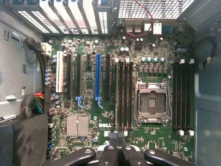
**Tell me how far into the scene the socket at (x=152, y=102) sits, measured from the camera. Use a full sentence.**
From the viewpoint of this photo, the socket at (x=152, y=102) is 0.291 m away.

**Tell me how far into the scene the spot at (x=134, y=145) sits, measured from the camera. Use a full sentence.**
From the viewpoint of this photo, the spot at (x=134, y=145) is 0.291 m away.

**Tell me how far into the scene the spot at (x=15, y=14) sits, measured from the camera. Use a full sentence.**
From the viewpoint of this photo, the spot at (x=15, y=14) is 0.209 m away.

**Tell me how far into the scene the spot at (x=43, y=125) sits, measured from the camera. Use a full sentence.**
From the viewpoint of this photo, the spot at (x=43, y=125) is 0.252 m away.

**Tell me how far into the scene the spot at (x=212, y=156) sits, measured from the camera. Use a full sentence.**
From the viewpoint of this photo, the spot at (x=212, y=156) is 0.241 m away.

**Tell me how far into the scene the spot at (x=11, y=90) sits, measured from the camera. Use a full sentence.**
From the viewpoint of this photo, the spot at (x=11, y=90) is 0.207 m away.

